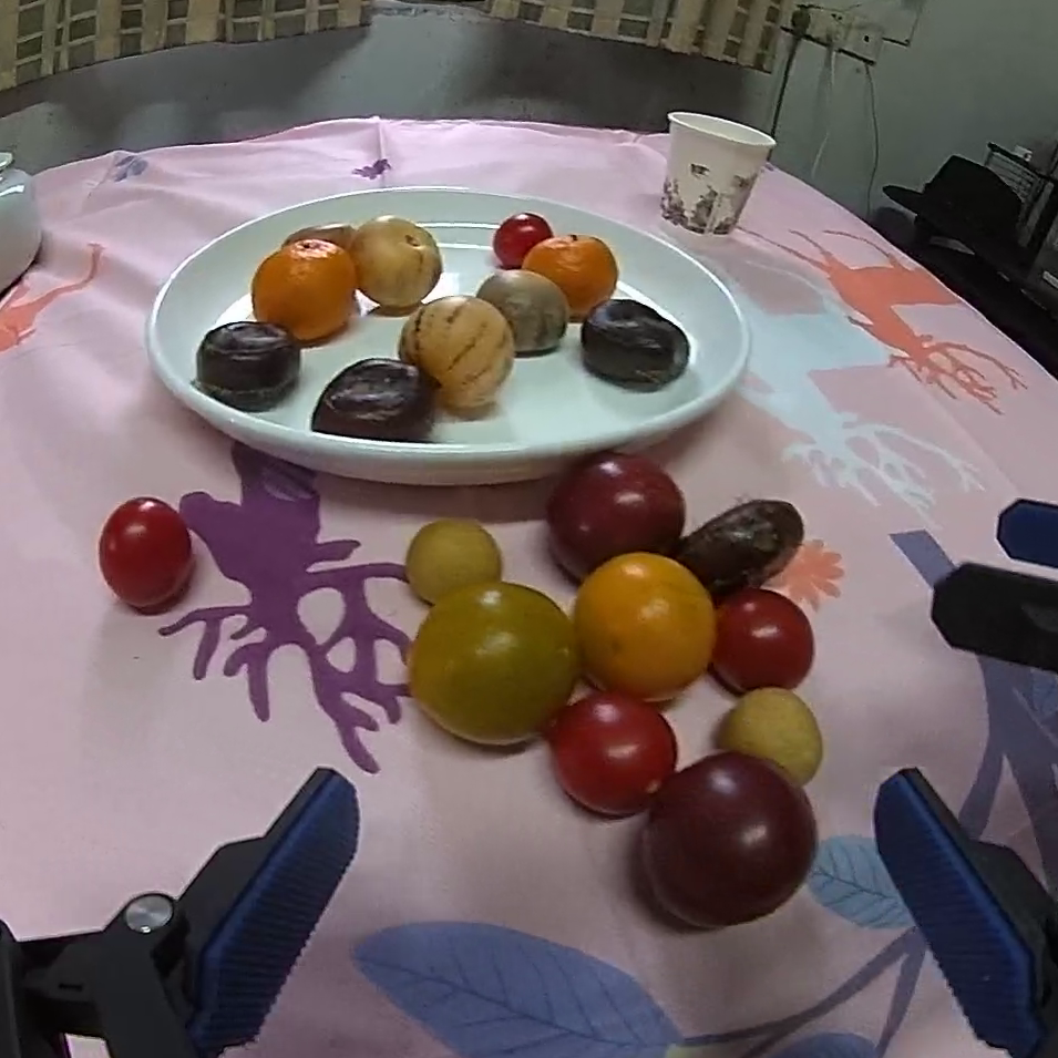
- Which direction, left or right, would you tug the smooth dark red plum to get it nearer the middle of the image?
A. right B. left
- B. left
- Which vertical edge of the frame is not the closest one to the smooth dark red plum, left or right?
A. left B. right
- A. left
